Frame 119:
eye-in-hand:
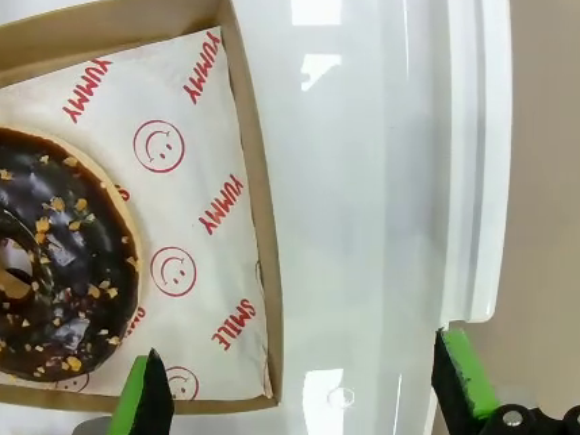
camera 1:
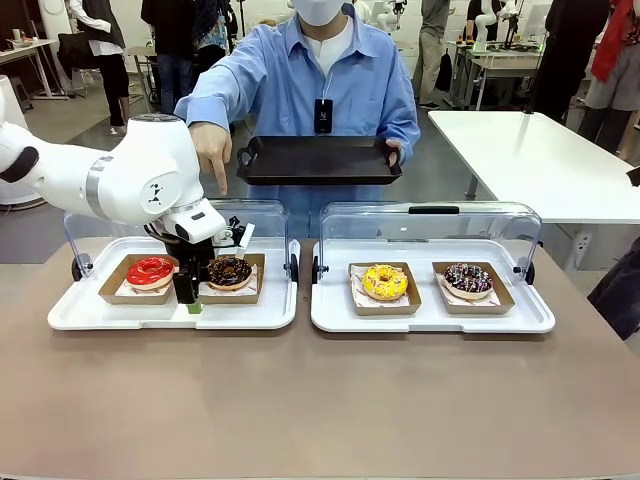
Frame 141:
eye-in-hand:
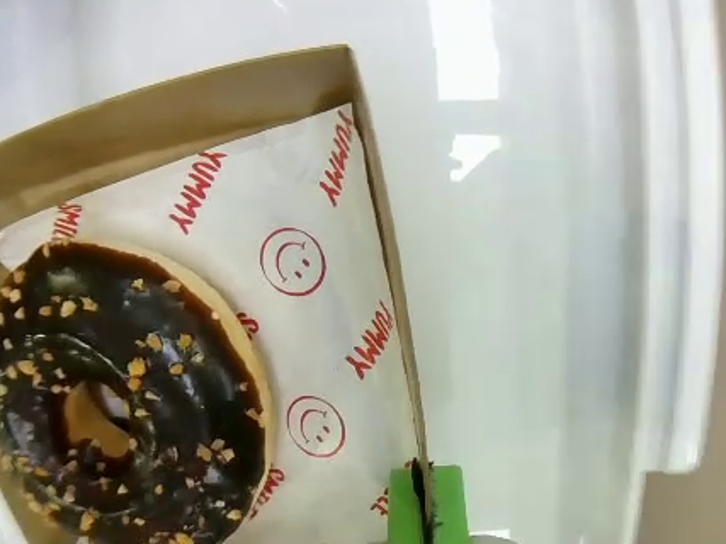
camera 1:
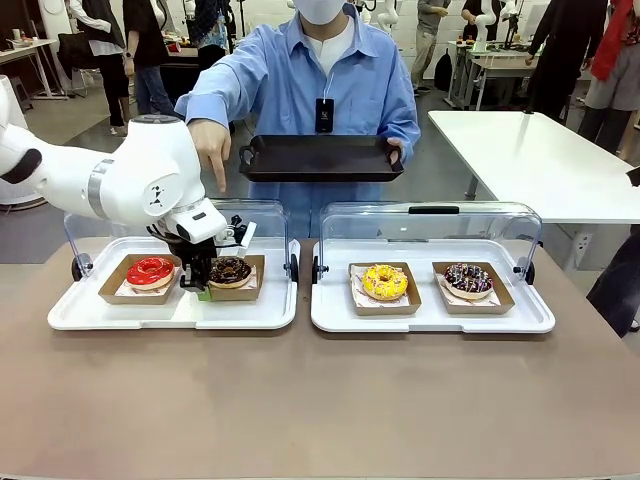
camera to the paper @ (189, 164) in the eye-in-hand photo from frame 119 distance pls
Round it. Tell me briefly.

About 16 centimetres from the camera.

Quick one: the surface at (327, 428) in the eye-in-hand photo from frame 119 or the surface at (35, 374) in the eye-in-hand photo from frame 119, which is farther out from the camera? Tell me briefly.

The surface at (327, 428) in the eye-in-hand photo from frame 119 is deeper.

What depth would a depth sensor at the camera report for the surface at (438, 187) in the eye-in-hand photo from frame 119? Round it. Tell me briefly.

15 centimetres.

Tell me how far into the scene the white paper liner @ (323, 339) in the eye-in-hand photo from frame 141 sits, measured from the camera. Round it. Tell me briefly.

16 centimetres, roughly.

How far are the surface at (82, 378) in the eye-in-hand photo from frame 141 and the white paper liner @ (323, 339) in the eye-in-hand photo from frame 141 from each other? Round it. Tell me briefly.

Straight line: 7 centimetres.

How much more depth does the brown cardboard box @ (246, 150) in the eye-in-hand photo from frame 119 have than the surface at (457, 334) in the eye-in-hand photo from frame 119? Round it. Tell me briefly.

Roughly 2 centimetres farther from the camera.

